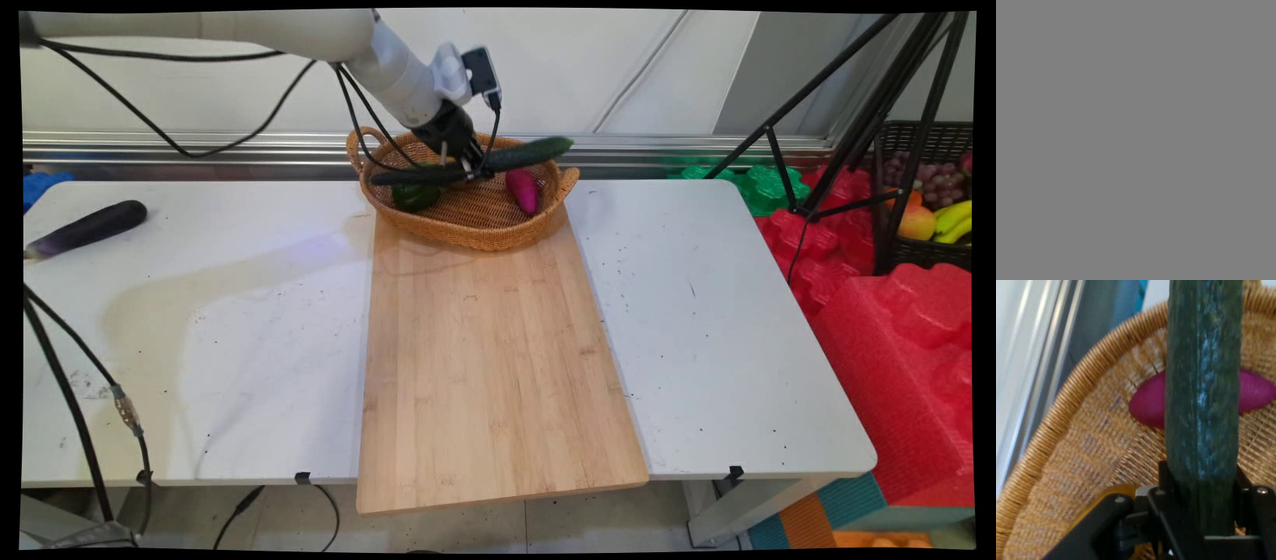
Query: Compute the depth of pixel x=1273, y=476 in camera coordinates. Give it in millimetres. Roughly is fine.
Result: approx. 275 millimetres
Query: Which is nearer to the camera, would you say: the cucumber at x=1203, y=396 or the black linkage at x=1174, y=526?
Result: the black linkage
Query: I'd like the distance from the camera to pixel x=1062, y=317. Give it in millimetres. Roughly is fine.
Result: approx. 466 millimetres
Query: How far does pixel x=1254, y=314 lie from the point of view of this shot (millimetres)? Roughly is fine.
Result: approx. 250 millimetres
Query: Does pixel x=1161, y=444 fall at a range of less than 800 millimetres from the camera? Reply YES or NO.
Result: YES
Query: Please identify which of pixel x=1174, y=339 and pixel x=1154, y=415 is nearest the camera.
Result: pixel x=1174, y=339
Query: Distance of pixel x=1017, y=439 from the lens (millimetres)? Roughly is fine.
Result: approx. 412 millimetres
